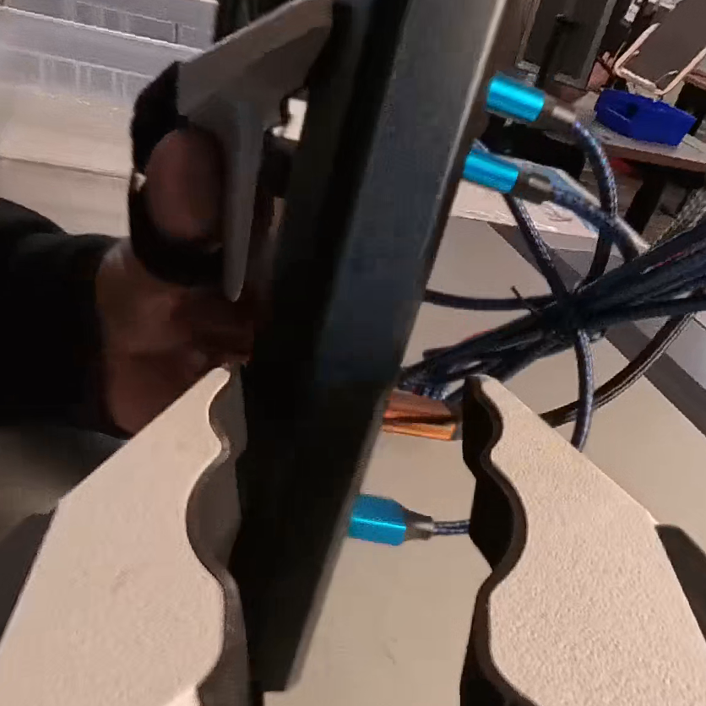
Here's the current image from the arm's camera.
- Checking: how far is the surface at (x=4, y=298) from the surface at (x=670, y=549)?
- About 251 millimeters.
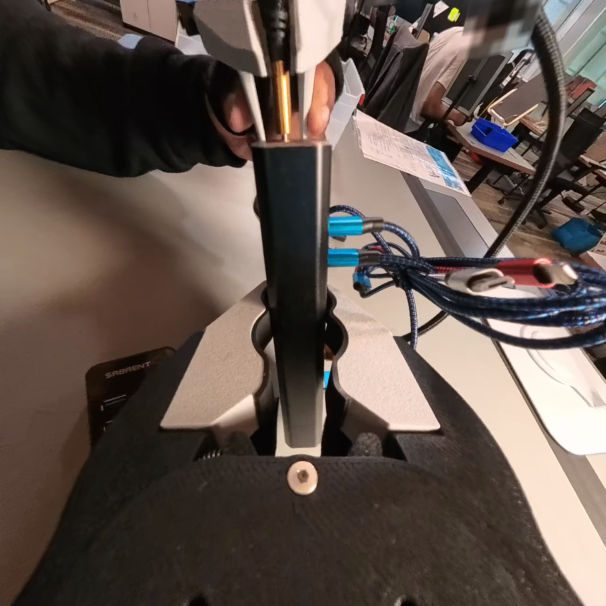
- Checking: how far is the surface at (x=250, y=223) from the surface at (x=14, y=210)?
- About 205 millimeters.
